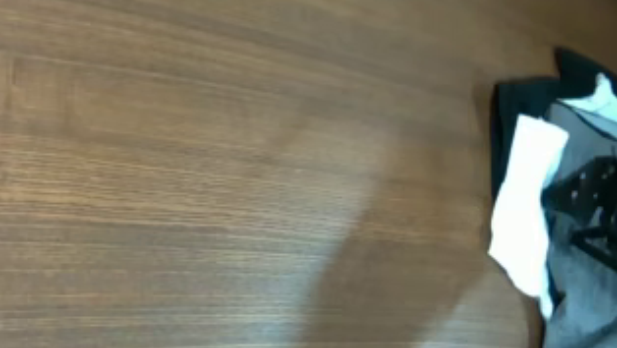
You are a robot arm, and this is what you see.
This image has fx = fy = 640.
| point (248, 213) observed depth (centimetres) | 46.0 |
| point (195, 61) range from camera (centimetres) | 46.9 |
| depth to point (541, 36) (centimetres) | 77.6 |
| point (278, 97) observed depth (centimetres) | 50.7 |
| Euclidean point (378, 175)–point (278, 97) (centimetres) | 11.2 |
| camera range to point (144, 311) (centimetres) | 39.3 |
